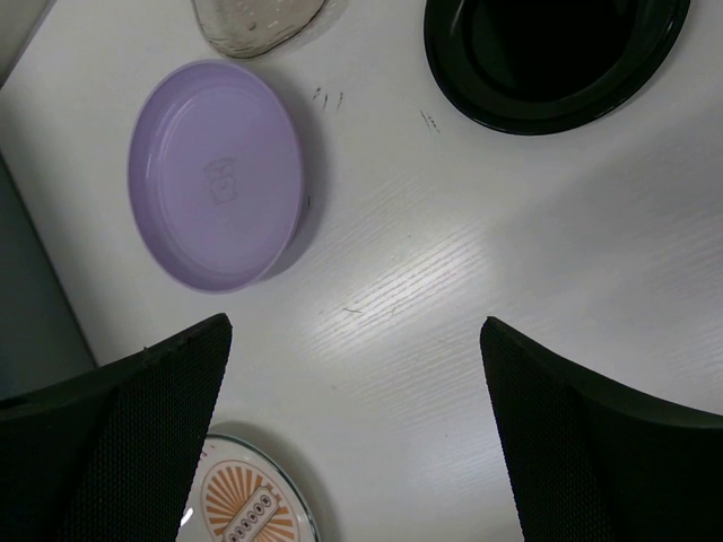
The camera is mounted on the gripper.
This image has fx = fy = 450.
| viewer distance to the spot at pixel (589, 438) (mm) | 74 |
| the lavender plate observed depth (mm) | 403 |
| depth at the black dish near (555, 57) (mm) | 272 |
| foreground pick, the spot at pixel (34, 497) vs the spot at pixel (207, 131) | spot at pixel (34, 497) |
